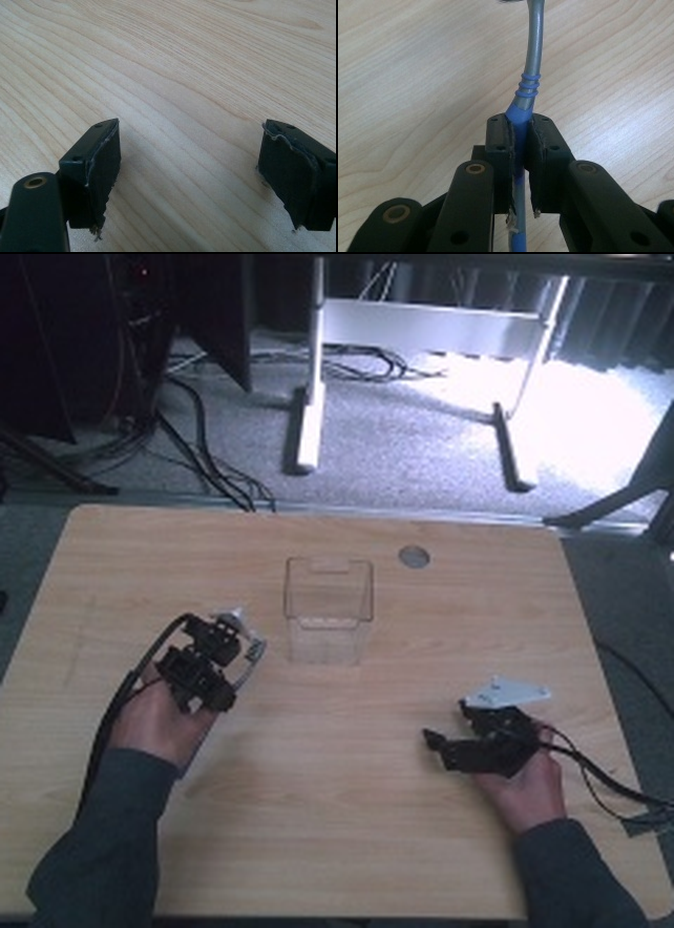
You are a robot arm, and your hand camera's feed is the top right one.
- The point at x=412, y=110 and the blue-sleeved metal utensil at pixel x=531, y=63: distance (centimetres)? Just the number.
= 10.5
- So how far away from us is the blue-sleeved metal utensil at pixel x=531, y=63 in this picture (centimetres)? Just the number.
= 9.1
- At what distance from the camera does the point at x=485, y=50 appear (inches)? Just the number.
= 6.4
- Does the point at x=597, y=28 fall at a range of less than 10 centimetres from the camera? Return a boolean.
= false
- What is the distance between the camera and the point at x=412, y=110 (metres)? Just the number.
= 0.160
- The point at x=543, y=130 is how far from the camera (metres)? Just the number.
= 0.092
